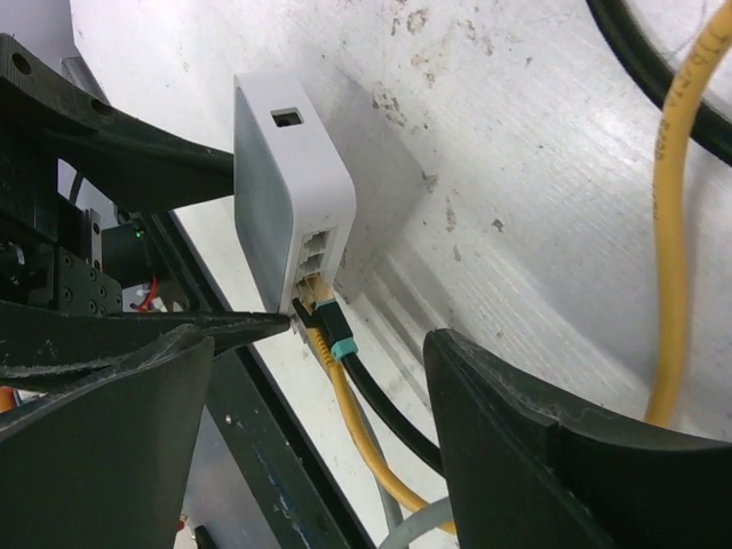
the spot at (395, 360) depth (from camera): 24 centimeters
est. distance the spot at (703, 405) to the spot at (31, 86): 24 centimeters
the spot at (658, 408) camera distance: 14 centimeters
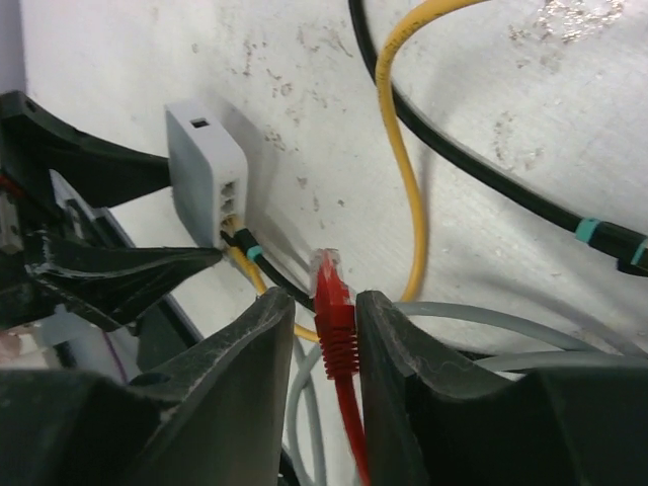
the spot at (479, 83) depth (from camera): 18 centimeters
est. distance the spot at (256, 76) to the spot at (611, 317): 23 centimeters
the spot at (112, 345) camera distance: 60 centimeters
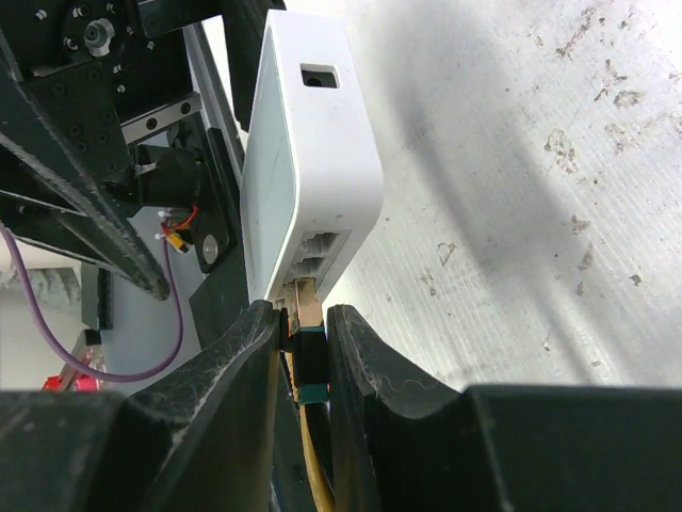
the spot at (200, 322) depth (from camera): 49 centimeters
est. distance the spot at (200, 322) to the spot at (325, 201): 42 centimeters
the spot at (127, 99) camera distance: 21 centimeters
